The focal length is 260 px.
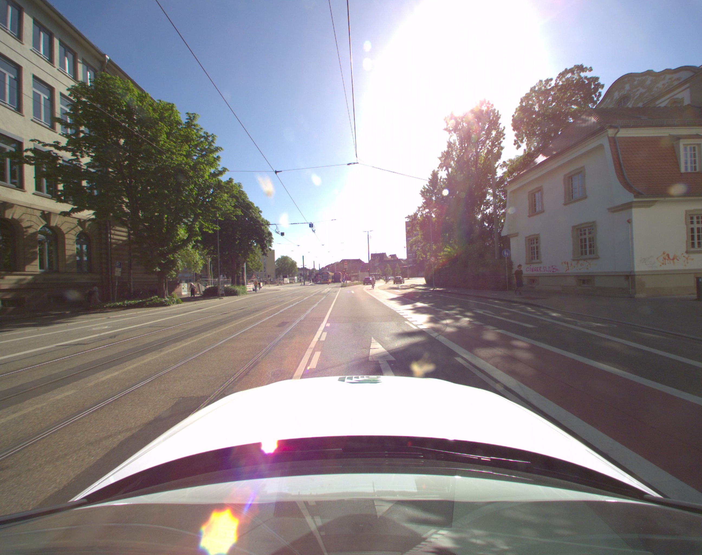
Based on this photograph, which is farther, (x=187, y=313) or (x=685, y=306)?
(x=187, y=313)

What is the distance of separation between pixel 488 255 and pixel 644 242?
13.0 m

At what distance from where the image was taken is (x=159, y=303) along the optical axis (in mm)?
18186

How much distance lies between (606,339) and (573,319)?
124 inches

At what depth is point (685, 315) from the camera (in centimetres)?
813

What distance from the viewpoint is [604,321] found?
8263 millimetres

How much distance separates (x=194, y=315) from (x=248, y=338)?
742 centimetres

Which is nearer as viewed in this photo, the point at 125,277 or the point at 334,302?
the point at 334,302

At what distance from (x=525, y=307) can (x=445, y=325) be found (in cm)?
647

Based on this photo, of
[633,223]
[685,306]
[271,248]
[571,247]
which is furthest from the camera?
[271,248]

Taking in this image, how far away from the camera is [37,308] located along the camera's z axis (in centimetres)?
1580

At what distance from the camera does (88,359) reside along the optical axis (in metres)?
5.58

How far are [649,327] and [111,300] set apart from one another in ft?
99.1

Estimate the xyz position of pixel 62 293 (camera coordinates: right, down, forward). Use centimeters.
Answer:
(-1929, 115, 1727)

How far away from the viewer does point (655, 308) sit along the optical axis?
9365mm

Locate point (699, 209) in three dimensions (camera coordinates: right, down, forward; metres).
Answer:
(15.65, -3.00, 11.96)

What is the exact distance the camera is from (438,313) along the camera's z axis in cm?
1060

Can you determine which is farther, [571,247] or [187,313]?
[571,247]

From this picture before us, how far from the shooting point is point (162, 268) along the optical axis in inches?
737

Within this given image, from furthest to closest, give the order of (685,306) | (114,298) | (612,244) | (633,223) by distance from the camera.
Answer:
(114,298), (612,244), (633,223), (685,306)

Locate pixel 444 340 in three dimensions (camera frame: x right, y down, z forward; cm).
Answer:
(210, 152, 627)

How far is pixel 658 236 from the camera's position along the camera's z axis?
39.1 ft

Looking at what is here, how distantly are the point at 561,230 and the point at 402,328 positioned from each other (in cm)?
1414
